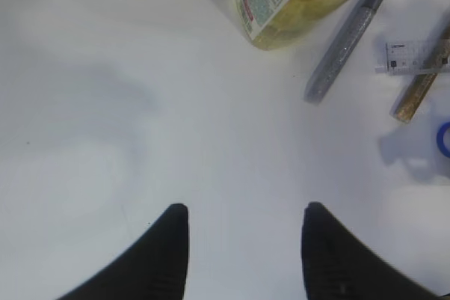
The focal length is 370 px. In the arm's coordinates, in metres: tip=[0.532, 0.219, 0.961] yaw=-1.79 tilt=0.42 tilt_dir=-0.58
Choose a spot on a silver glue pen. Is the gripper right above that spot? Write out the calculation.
Silver glue pen: at (348, 40)
Spot straight below the gripper: (208, 173)
Offset right in the image ≈ 0.123 m
Offset up in the image ≈ 0.118 m
Image right, in the arm's axes = (cos(yaw), sin(yaw)) = (cos(-1.79), sin(-1.79)) = (-0.217, -0.976)
Image up, in the arm's axes = (-sin(yaw), cos(yaw)) = (0.976, -0.217)
Move = offset right × image right + offset up × image up = 0.123 × (-0.217, -0.976) + 0.118 × (0.976, -0.217) = (0.088, -0.146) m
New position = tip + move = (0.532, 0.219) + (0.088, -0.146) = (0.620, 0.073) m
Length of the move = √(0.088² + (-0.146)²) = 0.170 m
Lined up (within 0.02 m)? 0.170 ≥ 0.02, so no
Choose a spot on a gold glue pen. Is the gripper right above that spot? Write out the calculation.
Gold glue pen: at (418, 90)
Spot straight below the gripper: (208, 173)
Offset right in the image ≈ 0.192 m
Offset up in the image ≈ 0.075 m
Image right, in the arm's axes = (cos(yaw), sin(yaw)) = (cos(-1.79), sin(-1.79)) = (-0.217, -0.976)
Image up, in the arm's axes = (-sin(yaw), cos(yaw)) = (0.976, -0.217)
Move = offset right × image right + offset up × image up = 0.192 × (-0.217, -0.976) + 0.075 × (0.976, -0.217) = (0.032, -0.204) m
New position = tip + move = (0.532, 0.219) + (0.032, -0.204) = (0.564, 0.015) m
Length of the move = √(0.032² + (-0.204)²) = 0.206 m
Lined up (within 0.02 m)? 0.206 ≥ 0.02, so no
